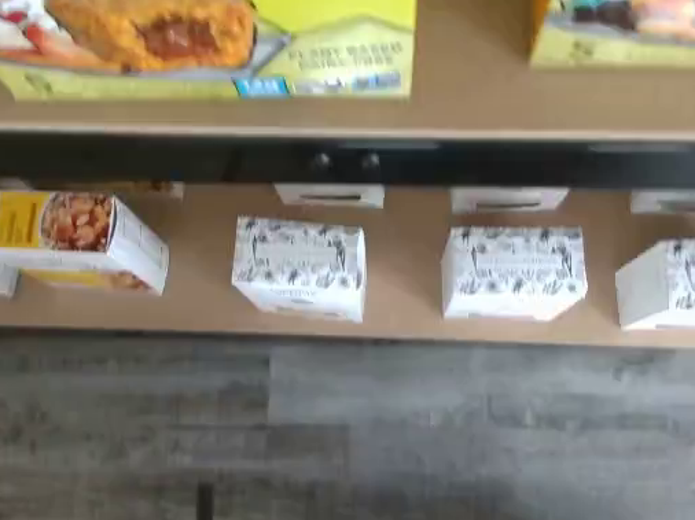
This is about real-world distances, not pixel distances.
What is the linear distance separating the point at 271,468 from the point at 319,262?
333 millimetres

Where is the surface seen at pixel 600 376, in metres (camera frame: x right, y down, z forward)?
(0.301, 0.139, 0.995)

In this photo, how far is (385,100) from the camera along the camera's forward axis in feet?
1.038

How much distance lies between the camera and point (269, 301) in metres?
0.870

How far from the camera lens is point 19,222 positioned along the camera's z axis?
2.596ft

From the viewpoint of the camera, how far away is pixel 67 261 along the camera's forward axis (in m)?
0.814

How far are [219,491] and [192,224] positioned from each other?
1.056ft

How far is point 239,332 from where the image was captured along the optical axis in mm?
1033

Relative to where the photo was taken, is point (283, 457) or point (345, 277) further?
point (283, 457)

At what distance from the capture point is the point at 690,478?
3.166ft

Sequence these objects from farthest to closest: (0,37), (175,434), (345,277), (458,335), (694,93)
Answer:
(175,434) > (458,335) > (345,277) > (694,93) > (0,37)

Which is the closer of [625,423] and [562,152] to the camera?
[562,152]

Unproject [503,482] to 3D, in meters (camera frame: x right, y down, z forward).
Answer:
(0.182, 0.259, 0.976)

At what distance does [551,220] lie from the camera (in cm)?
96.8

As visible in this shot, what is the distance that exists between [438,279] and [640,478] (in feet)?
1.067

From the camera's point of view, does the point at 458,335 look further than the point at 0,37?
Yes

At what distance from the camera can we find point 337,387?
1.012 m

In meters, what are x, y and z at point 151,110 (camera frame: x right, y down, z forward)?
(-0.076, -0.058, 0.322)

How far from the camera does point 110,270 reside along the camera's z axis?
2.787ft

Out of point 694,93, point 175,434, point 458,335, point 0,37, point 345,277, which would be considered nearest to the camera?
point 0,37

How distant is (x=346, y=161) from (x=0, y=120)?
0.453 ft

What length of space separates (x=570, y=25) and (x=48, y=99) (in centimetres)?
19.7

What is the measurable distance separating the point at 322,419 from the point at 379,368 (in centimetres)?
9.3
